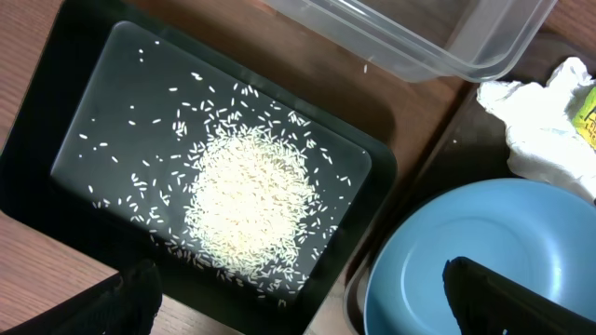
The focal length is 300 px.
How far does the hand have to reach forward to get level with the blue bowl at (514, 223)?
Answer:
14.0 cm
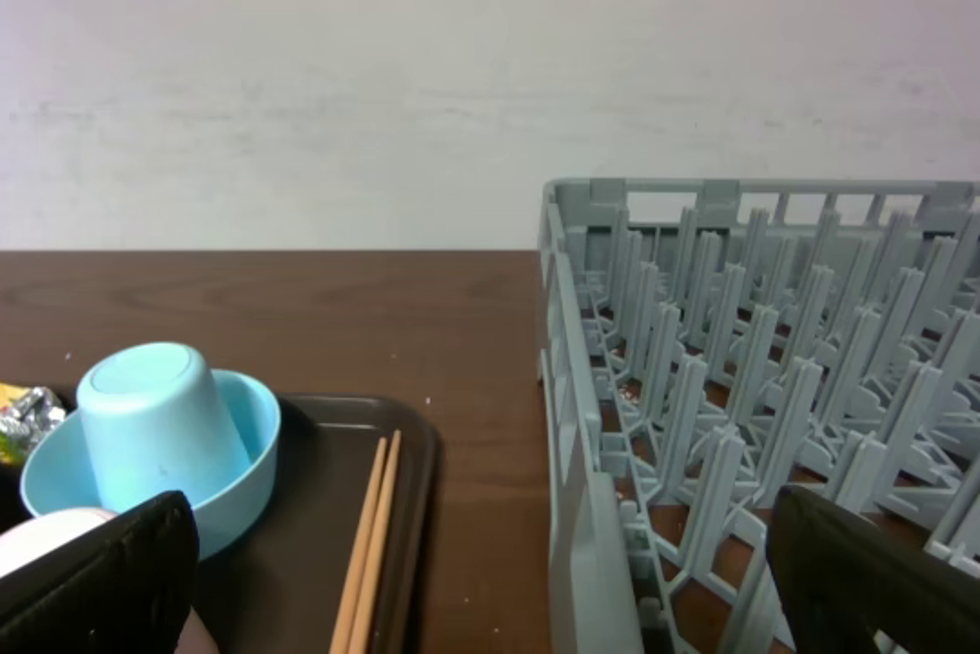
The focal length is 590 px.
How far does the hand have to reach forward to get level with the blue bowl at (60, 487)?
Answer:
15.2 cm
